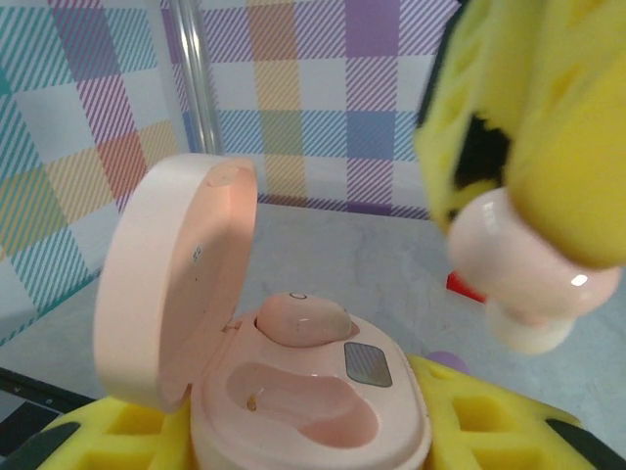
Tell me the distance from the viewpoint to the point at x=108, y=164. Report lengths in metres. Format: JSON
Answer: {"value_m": 0.591}
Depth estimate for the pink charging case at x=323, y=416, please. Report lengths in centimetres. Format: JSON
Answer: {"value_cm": 6.0}
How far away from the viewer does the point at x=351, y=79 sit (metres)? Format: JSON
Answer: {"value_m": 0.666}
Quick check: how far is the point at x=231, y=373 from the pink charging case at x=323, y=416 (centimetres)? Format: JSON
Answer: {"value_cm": 1.7}
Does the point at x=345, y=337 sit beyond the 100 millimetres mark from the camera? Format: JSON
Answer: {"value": false}
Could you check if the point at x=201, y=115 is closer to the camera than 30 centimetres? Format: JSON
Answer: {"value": false}
